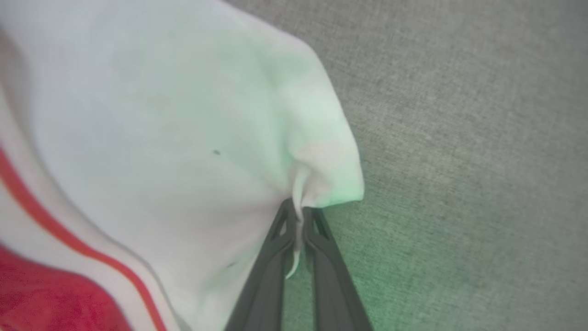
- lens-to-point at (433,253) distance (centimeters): 11.1
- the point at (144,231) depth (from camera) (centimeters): 9.6
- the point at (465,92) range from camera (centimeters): 10.9
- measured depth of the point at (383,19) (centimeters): 10.5
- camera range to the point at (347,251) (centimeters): 10.8
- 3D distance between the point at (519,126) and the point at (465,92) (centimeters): 3.5
